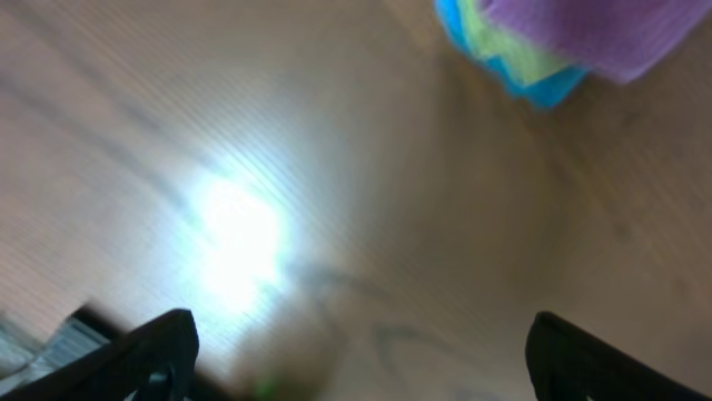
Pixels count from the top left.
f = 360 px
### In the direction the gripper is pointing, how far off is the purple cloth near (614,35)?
17.0 centimetres.

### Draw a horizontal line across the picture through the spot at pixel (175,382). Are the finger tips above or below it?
Above.

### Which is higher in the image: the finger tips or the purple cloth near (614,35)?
The purple cloth near (614,35).

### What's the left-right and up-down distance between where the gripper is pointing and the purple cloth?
Right 15.7 centimetres, up 6.7 centimetres.

